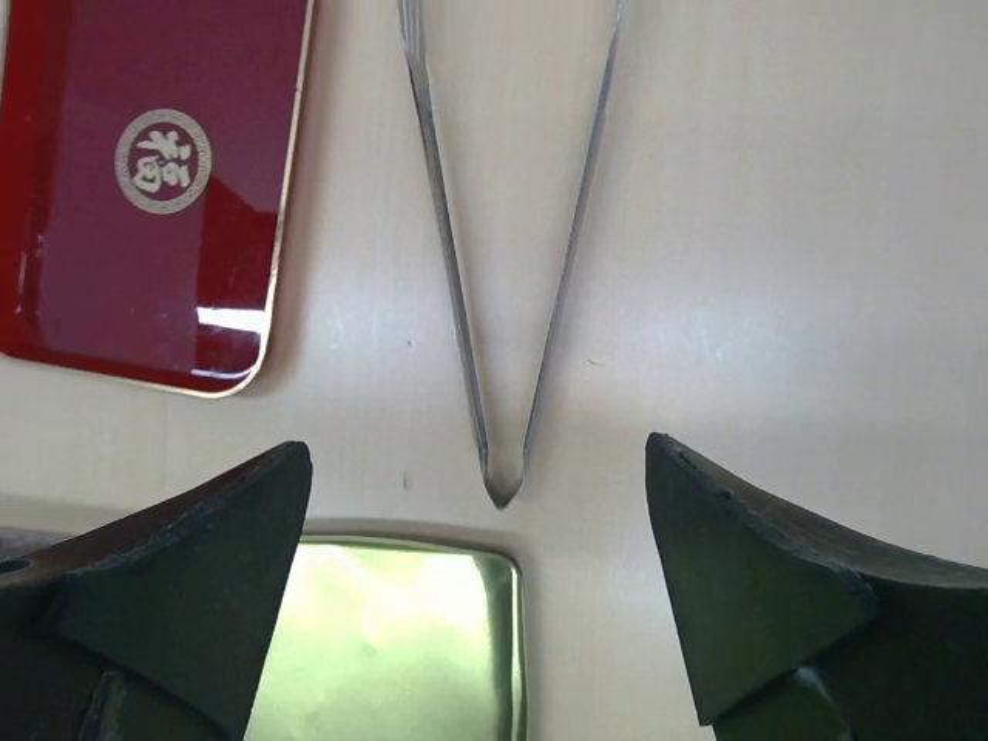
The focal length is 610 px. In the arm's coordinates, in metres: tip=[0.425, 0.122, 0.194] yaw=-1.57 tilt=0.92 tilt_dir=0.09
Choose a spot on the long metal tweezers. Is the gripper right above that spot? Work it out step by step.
Long metal tweezers: pixel (502, 493)
Going straight down, the gripper lands at: (526, 425)
Offset right in the image: about -0.012 m
Offset up in the image: about -0.035 m
Image right, in the arm's axes = (cos(yaw), sin(yaw)) = (cos(-1.57), sin(-1.57)) = (0.001, -1.000)
Image up, in the arm's axes = (-sin(yaw), cos(yaw)) = (1.000, 0.001)
Move = offset right * image right + offset up * image up = -0.012 * (0.001, -1.000) + (-0.035) * (1.000, 0.001) = (-0.035, 0.012) m
Goal = tip + move = (0.425, 0.122) + (-0.035, 0.012) = (0.390, 0.134) m
Distance to move = sqrt((-0.035)^2 + 0.012^2) = 0.037 m
Lined up (within 0.02 m)? 0.037 >= 0.02, so no
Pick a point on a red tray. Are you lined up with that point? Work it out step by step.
Red tray: pixel (148, 115)
Going straight down, the gripper lands at: (526, 425)
Offset right in the image: about -0.203 m
Offset up in the image: about 0.171 m
Image right, in the arm's axes = (cos(yaw), sin(yaw)) = (cos(-1.57), sin(-1.57)) = (0.001, -1.000)
Image up, in the arm's axes = (-sin(yaw), cos(yaw)) = (1.000, 0.001)
Move = offset right * image right + offset up * image up = -0.203 * (0.001, -1.000) + 0.171 * (1.000, 0.001) = (0.171, 0.203) m
Goal = tip + move = (0.425, 0.122) + (0.171, 0.203) = (0.596, 0.325) m
Distance to move = sqrt(0.171^2 + 0.203^2) = 0.265 m
Lined up (within 0.02 m)? 0.265 >= 0.02, so no
